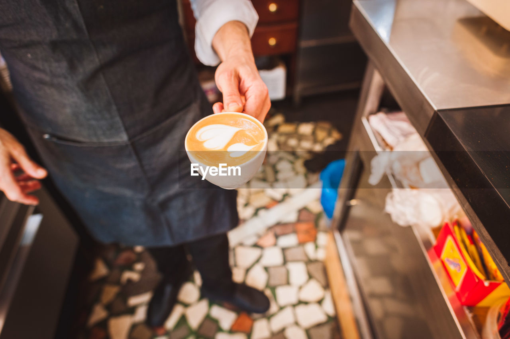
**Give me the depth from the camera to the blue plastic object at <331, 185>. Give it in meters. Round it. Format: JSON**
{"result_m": 1.46}

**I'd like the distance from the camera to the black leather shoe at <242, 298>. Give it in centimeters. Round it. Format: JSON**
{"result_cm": 120}

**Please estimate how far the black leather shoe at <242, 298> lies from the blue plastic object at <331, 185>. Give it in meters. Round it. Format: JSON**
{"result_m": 0.54}

